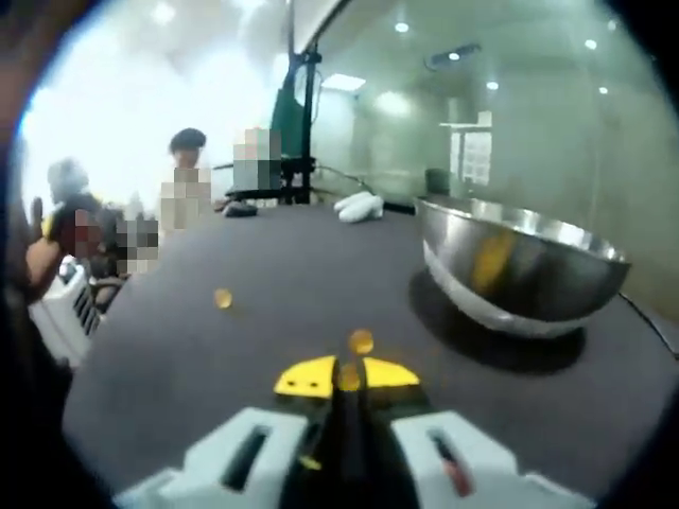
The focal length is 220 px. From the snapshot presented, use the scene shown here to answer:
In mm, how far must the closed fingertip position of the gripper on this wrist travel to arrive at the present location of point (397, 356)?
23

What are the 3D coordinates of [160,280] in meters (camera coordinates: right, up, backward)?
(-0.232, -0.029, -0.202)

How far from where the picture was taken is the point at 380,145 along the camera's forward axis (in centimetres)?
86.7

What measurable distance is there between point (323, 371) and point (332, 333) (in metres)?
0.060

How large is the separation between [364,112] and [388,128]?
0.234 metres

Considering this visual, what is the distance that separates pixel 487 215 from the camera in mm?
216

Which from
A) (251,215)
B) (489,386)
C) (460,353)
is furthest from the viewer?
(251,215)

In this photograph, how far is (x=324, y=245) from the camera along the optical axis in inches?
13.23

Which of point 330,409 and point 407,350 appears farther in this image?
point 407,350

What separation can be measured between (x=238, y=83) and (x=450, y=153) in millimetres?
3408

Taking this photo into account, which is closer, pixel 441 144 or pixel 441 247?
pixel 441 247

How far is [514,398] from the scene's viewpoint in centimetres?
8.6

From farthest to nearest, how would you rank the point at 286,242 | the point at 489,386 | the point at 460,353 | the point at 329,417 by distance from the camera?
the point at 286,242, the point at 460,353, the point at 489,386, the point at 329,417

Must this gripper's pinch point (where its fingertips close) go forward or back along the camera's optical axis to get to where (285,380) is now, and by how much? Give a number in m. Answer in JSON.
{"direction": "back", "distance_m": 0.044}

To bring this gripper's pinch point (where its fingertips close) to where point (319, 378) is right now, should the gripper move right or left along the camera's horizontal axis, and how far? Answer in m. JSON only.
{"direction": "left", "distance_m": 0.024}

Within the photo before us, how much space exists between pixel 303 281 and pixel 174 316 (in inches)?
5.36

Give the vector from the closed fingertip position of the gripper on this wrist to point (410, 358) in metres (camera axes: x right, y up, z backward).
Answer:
(0.028, -0.011, -0.002)

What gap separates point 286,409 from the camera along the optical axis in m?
0.062

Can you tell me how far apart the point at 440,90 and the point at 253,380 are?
783 millimetres

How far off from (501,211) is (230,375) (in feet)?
0.988

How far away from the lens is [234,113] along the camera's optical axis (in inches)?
97.15

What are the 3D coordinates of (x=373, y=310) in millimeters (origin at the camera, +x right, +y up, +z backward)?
(21, -45, -182)

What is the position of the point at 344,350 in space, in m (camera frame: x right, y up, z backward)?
(-0.003, -0.062, -0.138)

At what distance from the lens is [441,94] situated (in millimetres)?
506

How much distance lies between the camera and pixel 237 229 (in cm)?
41.7

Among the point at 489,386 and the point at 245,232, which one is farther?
the point at 245,232

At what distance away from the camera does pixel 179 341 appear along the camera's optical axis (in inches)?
4.82
